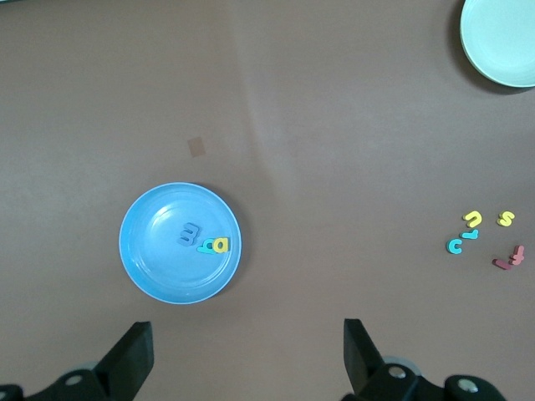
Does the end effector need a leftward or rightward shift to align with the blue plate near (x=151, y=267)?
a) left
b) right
a
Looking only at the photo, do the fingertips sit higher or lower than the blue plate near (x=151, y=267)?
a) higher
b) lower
b
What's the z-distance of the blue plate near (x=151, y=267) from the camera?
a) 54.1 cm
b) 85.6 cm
a
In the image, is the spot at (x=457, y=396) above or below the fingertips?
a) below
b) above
a
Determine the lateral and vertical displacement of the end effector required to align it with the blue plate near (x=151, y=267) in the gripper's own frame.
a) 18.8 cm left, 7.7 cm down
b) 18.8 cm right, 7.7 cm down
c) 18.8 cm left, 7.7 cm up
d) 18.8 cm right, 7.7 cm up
a
